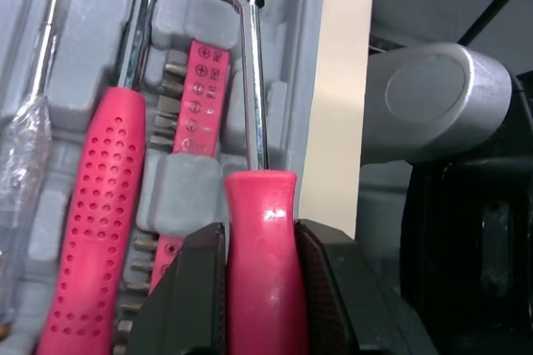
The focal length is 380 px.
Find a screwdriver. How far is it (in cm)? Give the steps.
Pixel: (74, 349)
Opposite edges: (78, 169), (139, 183)
Apparent size = √((139 − 78)² + (183 − 169)²) = 63 px
Physical size ≈ 2.2 cm
Depth = focal length × physical size ÷ apparent size = 380 × 2.2 ÷ 63 = 13.3 cm
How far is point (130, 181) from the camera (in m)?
0.140
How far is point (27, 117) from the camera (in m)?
0.132
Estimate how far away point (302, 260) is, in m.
0.087
